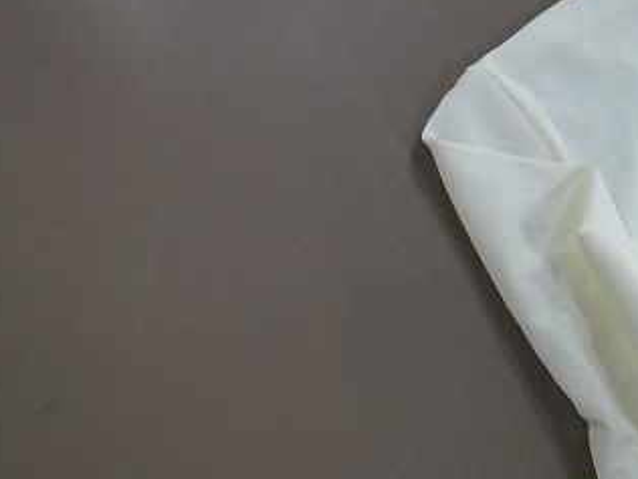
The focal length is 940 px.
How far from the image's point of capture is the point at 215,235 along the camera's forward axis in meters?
0.319

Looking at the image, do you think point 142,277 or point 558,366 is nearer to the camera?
point 142,277

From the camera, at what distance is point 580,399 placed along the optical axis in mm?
335

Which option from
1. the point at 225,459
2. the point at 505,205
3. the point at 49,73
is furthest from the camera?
the point at 505,205

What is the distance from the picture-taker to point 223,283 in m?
0.314

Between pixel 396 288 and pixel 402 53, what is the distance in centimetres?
9.1

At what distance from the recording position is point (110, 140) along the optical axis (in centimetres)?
31.8

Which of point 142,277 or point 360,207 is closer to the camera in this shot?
point 142,277

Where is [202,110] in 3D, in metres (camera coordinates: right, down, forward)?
(-0.041, -0.045, 0.332)

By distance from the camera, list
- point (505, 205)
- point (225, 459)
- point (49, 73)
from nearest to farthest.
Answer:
point (225, 459) < point (49, 73) < point (505, 205)

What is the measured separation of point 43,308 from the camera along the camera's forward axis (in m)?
0.294

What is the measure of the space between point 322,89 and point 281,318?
8.8 cm

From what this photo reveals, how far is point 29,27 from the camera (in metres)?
0.322

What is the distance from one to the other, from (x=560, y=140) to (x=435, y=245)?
0.066 m

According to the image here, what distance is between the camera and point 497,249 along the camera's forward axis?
34.3 centimetres

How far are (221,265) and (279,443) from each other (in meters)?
0.062

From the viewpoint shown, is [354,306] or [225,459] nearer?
[225,459]

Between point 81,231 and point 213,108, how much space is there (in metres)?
0.066

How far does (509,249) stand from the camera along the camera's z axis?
34.4 centimetres

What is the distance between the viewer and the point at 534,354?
1.118ft

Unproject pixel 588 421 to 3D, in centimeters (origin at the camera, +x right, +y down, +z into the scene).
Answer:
(9.3, 6.3, 33.5)

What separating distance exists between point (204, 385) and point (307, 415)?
36 millimetres

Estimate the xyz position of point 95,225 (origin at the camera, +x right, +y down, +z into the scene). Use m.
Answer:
(-0.074, -0.005, 0.308)
